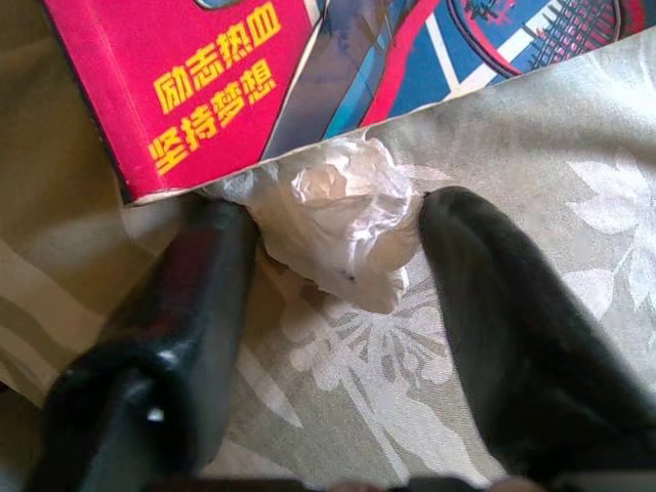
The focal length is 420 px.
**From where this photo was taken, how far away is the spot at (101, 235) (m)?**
Somewhere near 0.093 meters.

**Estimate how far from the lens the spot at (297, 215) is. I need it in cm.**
Looks like 9.2 centimeters.

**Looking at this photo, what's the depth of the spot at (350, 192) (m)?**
0.092 meters from the camera.

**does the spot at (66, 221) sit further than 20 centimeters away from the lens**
no

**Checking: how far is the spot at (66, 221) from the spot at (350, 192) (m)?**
Just about 0.063 meters.

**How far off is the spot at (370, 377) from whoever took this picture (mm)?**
Close to 109 millimeters.

